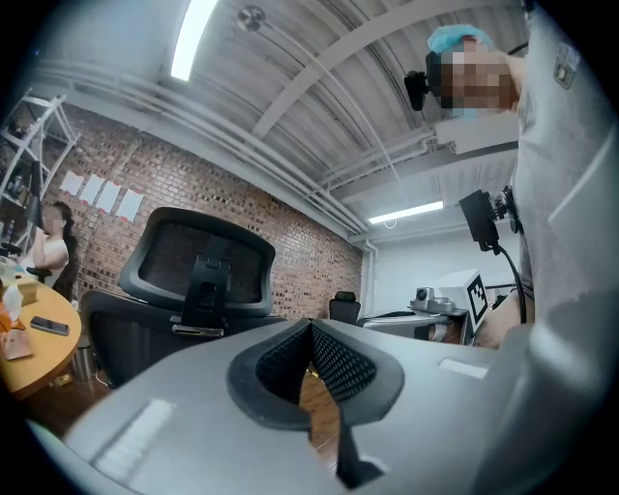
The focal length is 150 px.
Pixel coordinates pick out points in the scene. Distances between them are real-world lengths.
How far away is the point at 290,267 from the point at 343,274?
1351mm

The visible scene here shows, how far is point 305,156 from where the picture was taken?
6.100 ft

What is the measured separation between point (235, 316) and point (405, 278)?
321.5cm

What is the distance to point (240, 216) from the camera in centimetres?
162.3

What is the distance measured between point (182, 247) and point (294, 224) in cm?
201.5

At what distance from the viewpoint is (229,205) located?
1538 millimetres

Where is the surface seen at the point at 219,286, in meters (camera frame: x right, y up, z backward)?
(-0.143, -0.064, -0.202)

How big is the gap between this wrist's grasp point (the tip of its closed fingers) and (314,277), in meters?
2.296

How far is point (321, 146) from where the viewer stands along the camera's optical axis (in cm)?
168.0

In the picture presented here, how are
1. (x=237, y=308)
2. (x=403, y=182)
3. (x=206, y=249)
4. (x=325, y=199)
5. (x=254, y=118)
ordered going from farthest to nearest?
1. (x=325, y=199)
2. (x=403, y=182)
3. (x=254, y=118)
4. (x=237, y=308)
5. (x=206, y=249)

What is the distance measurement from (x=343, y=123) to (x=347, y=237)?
225.1 cm

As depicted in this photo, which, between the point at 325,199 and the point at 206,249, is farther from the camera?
the point at 325,199

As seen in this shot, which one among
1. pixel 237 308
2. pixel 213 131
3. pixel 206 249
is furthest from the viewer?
pixel 213 131

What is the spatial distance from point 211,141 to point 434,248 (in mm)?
4073

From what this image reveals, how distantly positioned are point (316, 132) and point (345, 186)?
1.051m

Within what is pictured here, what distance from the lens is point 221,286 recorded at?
0.204 meters

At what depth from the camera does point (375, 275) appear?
9.952 feet

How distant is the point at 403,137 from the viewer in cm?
122.3

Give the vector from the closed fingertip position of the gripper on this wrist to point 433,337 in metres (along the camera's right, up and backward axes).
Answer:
(0.125, -0.046, -0.003)

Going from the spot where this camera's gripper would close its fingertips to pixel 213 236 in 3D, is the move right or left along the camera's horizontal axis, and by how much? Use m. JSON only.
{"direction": "left", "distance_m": 0.177}

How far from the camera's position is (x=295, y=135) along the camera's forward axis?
156.8 centimetres

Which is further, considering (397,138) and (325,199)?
(325,199)

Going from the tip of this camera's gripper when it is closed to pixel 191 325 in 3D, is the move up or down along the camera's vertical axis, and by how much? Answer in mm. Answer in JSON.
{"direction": "down", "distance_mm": 70}

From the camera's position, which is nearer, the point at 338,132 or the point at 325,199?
the point at 338,132

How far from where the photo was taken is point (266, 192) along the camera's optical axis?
6.260ft

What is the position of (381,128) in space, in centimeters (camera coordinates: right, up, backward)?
(79.7, 132.9, -126.8)

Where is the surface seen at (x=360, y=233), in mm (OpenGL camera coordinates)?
(1070, 273, -3023)
